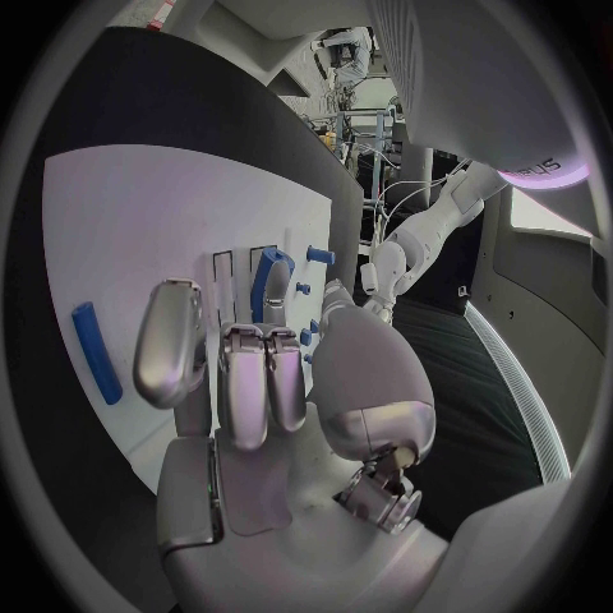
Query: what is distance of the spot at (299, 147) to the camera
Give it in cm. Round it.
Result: Roughly 21 centimeters
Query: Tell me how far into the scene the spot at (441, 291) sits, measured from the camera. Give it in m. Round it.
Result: Roughly 2.04 meters
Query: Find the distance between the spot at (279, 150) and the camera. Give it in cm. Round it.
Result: Roughly 17 centimeters
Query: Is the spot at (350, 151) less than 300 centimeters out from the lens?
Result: Yes
